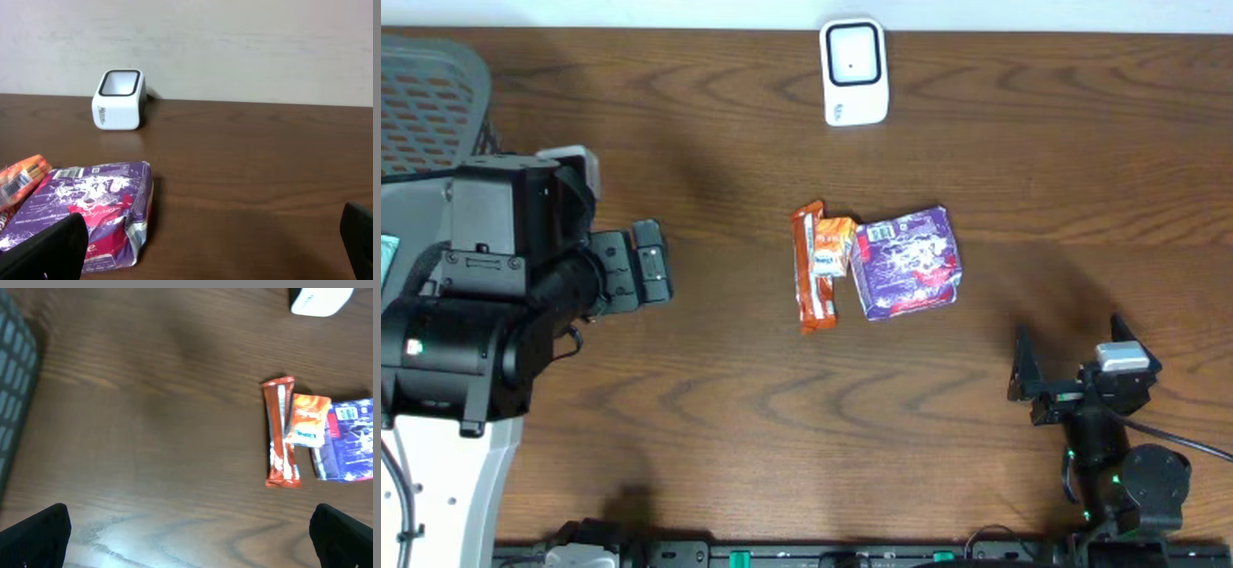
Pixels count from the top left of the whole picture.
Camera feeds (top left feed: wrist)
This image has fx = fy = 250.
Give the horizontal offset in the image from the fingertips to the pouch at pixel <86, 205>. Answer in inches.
Probably 4.5 in to the left.

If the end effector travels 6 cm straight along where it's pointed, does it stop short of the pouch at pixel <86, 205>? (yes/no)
yes

